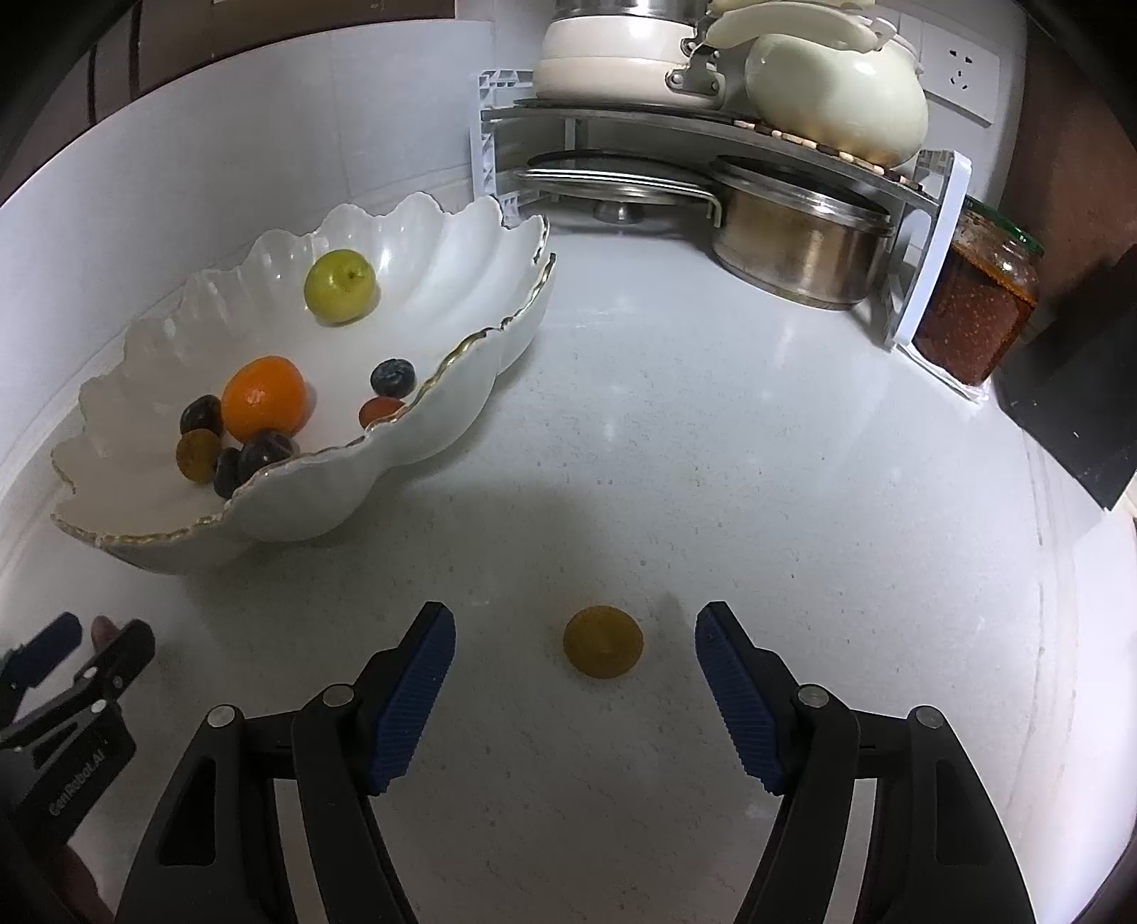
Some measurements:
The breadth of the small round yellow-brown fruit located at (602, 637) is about 2 centimeters.
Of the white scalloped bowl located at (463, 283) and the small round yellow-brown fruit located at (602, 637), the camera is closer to the small round yellow-brown fruit.
